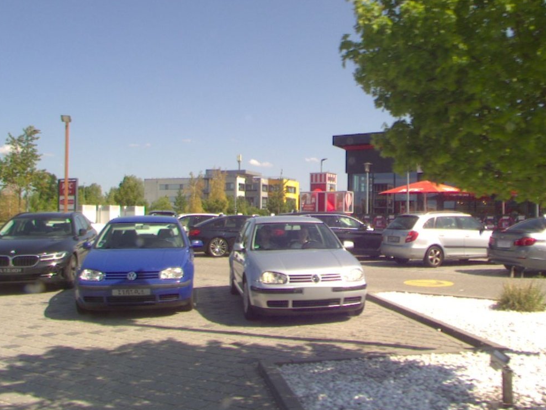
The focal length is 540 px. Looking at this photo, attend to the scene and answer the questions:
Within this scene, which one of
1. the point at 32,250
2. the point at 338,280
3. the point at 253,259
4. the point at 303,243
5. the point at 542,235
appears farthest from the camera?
the point at 542,235

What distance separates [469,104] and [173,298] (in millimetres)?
5808

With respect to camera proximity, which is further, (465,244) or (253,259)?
(465,244)

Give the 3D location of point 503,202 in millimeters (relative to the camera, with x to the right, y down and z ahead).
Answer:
(1490, -14, 3414)

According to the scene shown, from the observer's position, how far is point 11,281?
10.1m

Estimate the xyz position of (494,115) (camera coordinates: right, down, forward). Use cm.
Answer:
(130, -50, 311)

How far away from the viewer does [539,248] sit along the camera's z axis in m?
12.2

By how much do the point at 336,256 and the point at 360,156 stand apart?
31.5 m

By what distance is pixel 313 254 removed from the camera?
7.72m

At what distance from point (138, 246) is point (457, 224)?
9.19 meters

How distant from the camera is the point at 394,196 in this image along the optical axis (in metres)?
36.8

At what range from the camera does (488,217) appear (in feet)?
88.3

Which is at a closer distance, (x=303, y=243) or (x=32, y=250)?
(x=303, y=243)

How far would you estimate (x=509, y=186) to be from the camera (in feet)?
10.8

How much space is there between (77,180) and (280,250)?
3936 cm

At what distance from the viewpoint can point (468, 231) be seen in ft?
49.7

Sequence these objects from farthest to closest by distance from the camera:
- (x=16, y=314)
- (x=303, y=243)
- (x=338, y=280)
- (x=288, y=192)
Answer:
(x=288, y=192) → (x=303, y=243) → (x=16, y=314) → (x=338, y=280)

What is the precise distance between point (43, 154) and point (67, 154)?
5.45 metres

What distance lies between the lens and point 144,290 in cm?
774

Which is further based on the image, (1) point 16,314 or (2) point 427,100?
(1) point 16,314

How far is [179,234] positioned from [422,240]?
25.1 ft

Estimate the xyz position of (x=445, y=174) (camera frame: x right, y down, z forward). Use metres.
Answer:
(1.11, -0.19, 3.42)

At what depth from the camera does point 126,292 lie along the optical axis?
769 cm
